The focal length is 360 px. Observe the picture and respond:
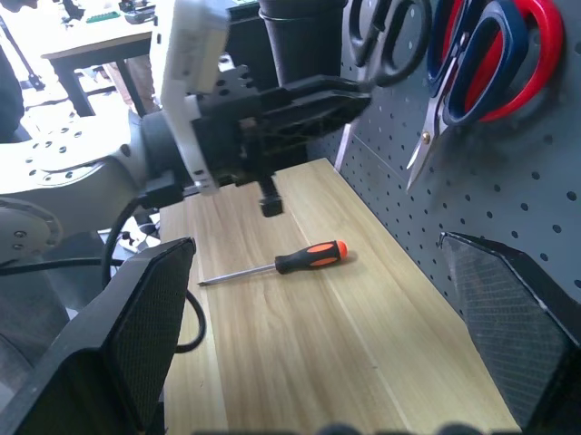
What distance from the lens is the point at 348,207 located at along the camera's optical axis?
0.502 m

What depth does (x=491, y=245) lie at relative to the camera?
8.6 centimetres

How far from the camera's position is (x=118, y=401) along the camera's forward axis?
64 mm

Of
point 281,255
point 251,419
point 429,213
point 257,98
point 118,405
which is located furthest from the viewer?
point 281,255

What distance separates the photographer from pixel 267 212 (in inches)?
8.09

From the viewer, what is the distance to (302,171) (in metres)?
0.598

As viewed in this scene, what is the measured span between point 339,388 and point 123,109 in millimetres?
274

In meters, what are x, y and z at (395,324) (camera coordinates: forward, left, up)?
(0.347, -0.107, -0.104)

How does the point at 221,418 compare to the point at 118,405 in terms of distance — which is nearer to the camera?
the point at 118,405

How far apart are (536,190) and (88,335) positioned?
244 mm

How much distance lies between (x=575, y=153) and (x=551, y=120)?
0.83 inches

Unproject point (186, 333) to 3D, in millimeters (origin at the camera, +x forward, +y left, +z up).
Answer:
(377, 104, -123)

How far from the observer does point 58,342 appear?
0.199ft

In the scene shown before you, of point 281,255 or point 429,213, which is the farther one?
point 281,255

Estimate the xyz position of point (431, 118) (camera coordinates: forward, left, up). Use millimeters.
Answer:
(248, -102, 70)

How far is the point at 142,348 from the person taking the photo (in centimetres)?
7.0

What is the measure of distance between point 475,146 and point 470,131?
1.1 centimetres

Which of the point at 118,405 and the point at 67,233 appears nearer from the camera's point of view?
the point at 118,405

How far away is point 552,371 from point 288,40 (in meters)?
0.335

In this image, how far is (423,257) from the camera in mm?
380

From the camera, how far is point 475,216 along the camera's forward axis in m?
0.277

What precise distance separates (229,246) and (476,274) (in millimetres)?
409

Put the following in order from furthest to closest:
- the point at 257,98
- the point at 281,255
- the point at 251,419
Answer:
1. the point at 281,255
2. the point at 251,419
3. the point at 257,98
